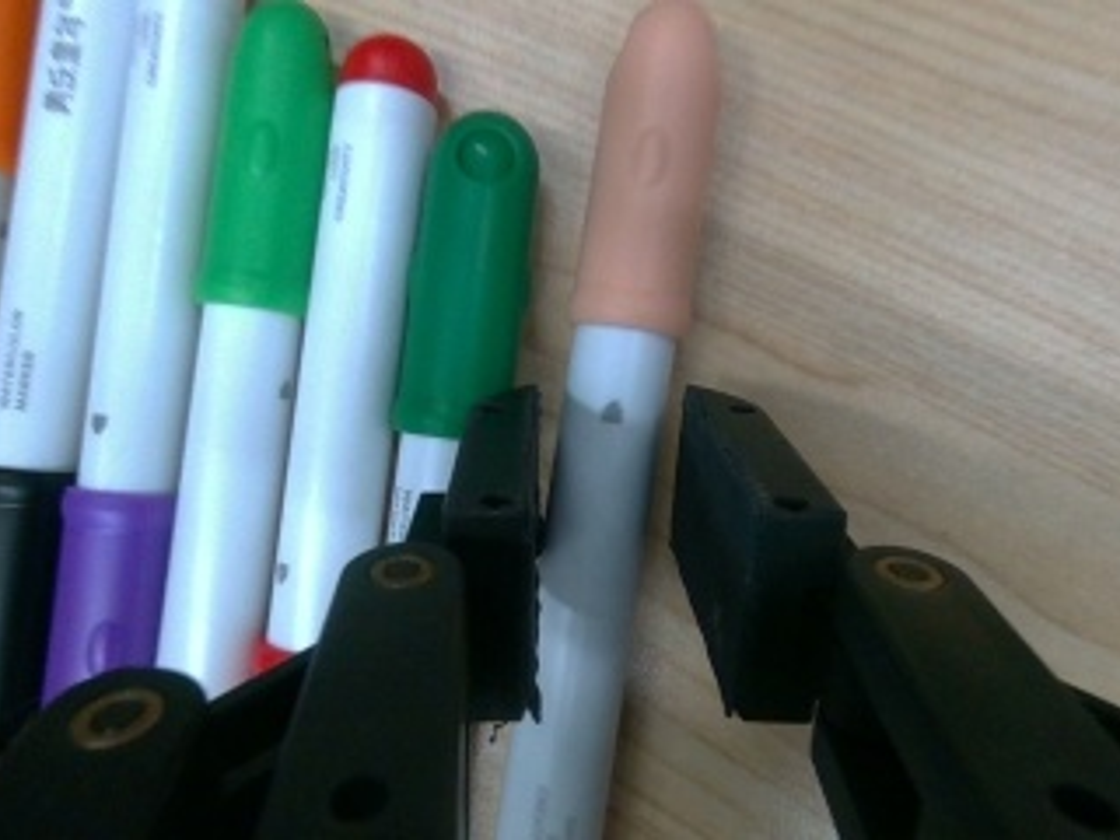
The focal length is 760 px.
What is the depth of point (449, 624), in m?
0.06
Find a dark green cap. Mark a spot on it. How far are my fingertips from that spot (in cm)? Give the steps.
Where the fingertips would meet: pixel (594, 463), depth ≈ 11.2 cm
Dark green cap: pixel (470, 253), depth ≈ 10.6 cm
Forward = object depth − fingertip depth = 10.6 − 11.2 = -0.6 cm
Right of the fingertips ≈ -1.8 cm
Down from the fingertips ≈ -3.0 cm
Total distance = √(forward² + right² + down²) = √((-0.6)² + (-1.8)² + (-3.0)²) = 3.5 cm
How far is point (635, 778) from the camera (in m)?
0.12
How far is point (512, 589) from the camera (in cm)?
7.3
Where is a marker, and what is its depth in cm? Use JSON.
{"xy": [663, 99], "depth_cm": 10.2}
